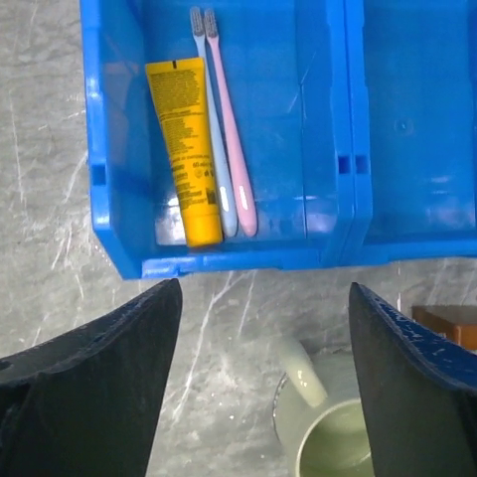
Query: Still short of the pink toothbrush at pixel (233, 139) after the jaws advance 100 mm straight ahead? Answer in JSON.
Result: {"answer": true}
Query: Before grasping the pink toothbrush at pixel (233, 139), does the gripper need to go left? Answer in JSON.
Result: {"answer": true}
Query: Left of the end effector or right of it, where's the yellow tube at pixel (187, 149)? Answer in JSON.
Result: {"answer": "left"}
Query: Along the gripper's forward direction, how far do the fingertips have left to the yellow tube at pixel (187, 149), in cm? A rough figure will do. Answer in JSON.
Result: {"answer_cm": 18}
